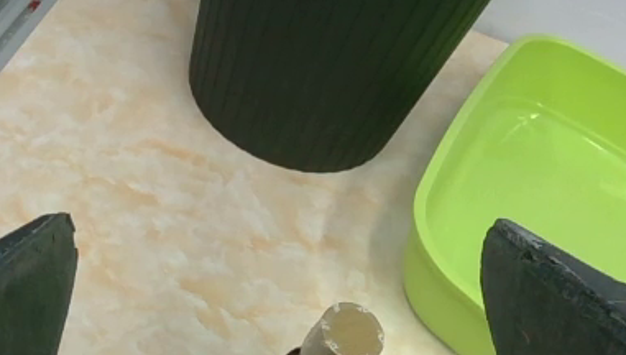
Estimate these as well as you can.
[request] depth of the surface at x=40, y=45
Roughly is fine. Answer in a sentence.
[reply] I'd say 56 centimetres.
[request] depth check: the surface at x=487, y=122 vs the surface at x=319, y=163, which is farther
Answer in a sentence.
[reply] The surface at x=487, y=122 is deeper.
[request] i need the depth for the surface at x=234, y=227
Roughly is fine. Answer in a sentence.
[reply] It's about 50 centimetres away.
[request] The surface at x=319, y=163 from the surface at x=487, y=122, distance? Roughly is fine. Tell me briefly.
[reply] Somewhere around 19 centimetres.
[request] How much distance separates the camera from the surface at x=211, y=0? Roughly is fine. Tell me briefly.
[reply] 51 centimetres or so.
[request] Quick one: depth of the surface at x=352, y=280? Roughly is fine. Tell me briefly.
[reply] Looks like 51 centimetres.
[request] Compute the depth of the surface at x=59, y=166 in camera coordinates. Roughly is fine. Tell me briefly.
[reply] 49 centimetres.
